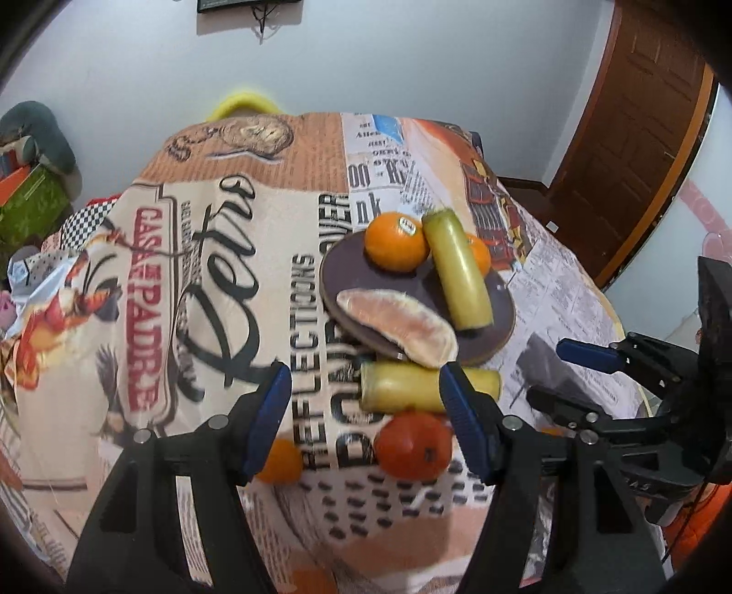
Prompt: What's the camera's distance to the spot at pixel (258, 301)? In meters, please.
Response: about 0.241 meters

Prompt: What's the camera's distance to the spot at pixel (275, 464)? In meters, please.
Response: about 0.141 meters

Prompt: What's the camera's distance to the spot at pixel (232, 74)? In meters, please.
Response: about 0.767 meters

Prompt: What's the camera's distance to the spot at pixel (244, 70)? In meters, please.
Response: about 0.775 meters

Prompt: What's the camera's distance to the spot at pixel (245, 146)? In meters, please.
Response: about 0.355 meters

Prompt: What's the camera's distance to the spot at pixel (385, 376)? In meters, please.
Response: about 0.182 meters

